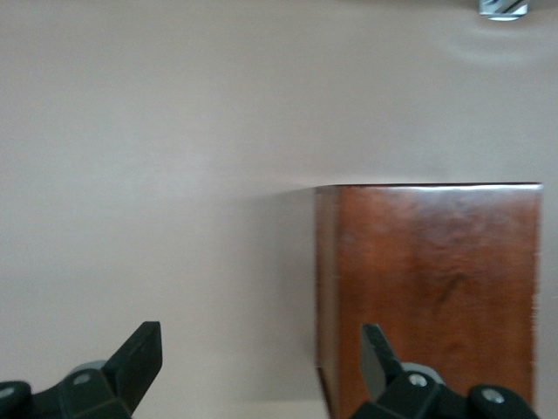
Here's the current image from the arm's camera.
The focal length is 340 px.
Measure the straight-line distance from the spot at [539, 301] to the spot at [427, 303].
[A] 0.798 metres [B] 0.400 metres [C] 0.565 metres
B
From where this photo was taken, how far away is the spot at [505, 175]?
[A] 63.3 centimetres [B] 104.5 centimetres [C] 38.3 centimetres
A
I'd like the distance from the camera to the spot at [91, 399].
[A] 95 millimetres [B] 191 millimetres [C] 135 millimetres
A
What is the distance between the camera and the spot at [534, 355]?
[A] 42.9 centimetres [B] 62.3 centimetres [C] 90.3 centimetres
A
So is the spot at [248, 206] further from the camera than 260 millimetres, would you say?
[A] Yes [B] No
A
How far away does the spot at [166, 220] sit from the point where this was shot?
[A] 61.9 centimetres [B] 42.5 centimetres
A
